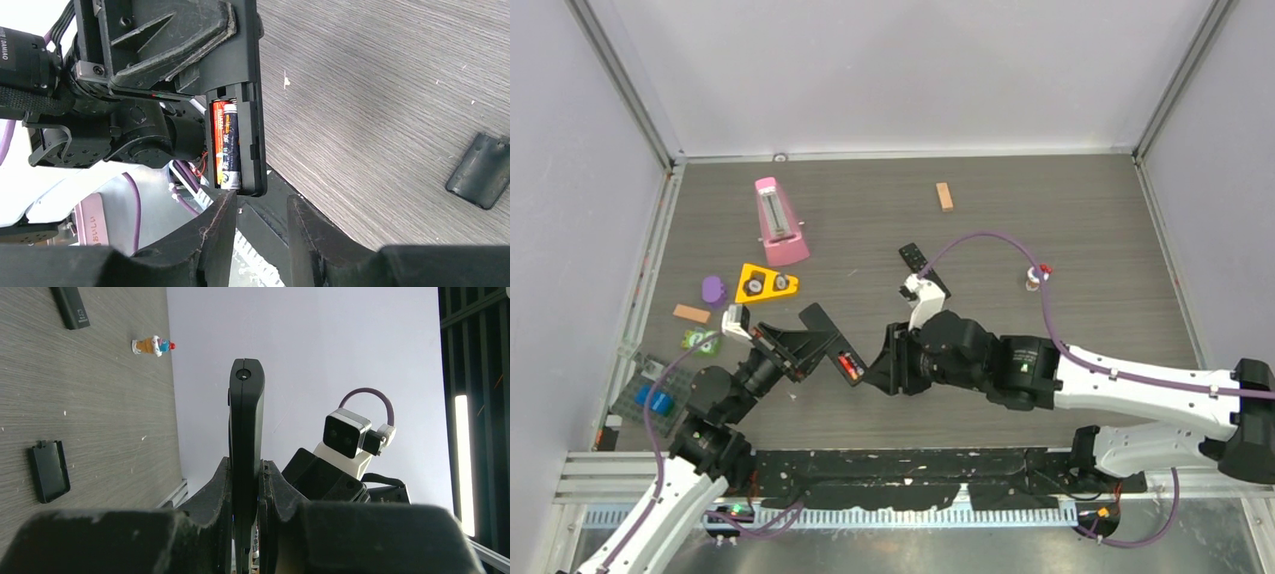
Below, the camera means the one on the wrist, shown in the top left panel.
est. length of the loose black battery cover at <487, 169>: 0.060 meters
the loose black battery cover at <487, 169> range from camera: 0.245 meters
